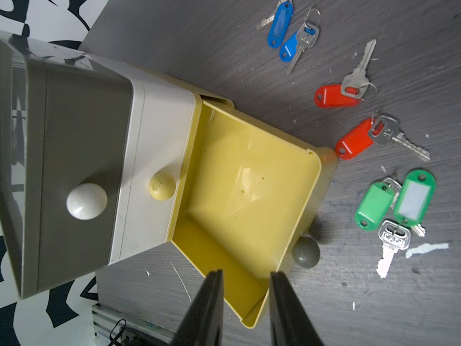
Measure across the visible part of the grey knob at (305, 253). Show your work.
True size ~ 2.8 cm
Endpoints: (299, 265), (314, 240)
Size in the image = sqrt((314 - 299)**2 + (265 - 240)**2) = 29 px
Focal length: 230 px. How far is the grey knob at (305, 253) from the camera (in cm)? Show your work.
Distance from the camera = focal length * true size / size in the image = 230 * 2.8 / 29 = 22.2 cm
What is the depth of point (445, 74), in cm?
18.6
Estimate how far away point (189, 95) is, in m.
0.257
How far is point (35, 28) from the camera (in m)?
0.597
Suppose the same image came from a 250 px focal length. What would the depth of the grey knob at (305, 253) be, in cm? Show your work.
Distance from the camera = focal length * true size / size in the image = 250 * 2.8 / 29 = 24.1 cm
